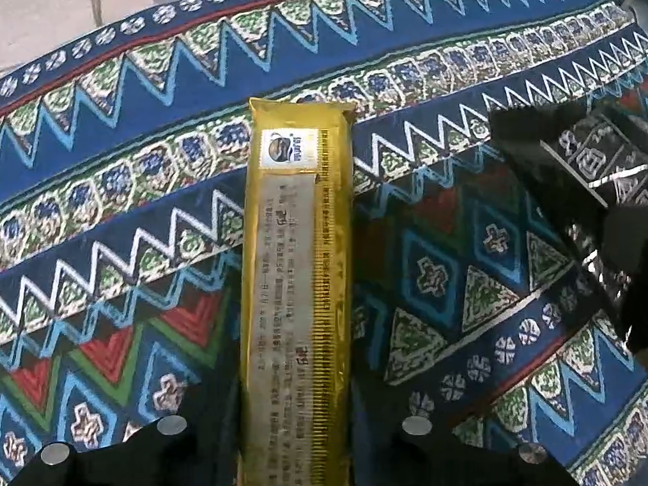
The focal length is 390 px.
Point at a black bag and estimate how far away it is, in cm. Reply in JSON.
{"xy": [613, 164], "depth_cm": 8.0}
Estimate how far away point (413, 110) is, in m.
0.169
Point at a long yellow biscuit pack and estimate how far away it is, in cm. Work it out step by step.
Location: (297, 330)
Edges: (240, 374), (350, 375)
Span in pixels = √((350 - 240)² + (375 - 374)²) = 110 px
Physical span ≈ 2.8 cm
Depth = focal length × physical span / span in pixels = 390 × 2.8 / 110 = 9.9 cm
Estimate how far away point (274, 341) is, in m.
0.099
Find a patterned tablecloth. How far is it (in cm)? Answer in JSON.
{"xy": [70, 235], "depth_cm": 14.3}
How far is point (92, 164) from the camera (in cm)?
15.2
